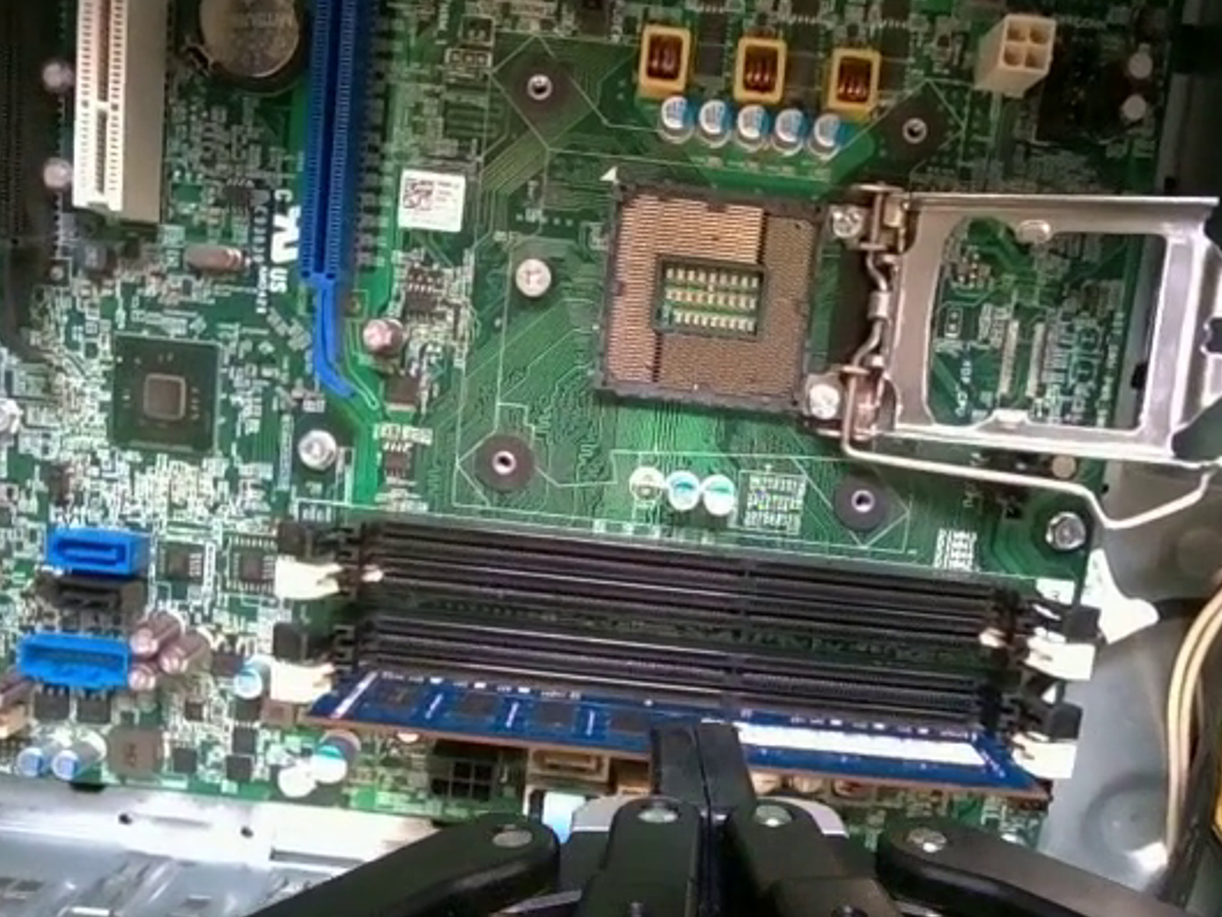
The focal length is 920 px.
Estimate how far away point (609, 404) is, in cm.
18.9
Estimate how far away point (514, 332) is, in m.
0.19
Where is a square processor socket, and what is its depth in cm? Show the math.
Position in the image: (713, 288)
Edge pixels: (698, 403), (719, 198)
Apparent size = √((719 - 698)² + (403 - 198)²) = 206 px
True size ≈ 4.1 cm
Depth = focal length × true size / apparent size = 920 × 4.1 / 206 = 18.3 cm
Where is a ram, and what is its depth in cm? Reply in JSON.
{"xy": [859, 746], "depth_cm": 17.9}
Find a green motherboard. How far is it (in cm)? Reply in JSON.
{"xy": [514, 378], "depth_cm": 18.9}
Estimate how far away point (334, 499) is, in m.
0.19
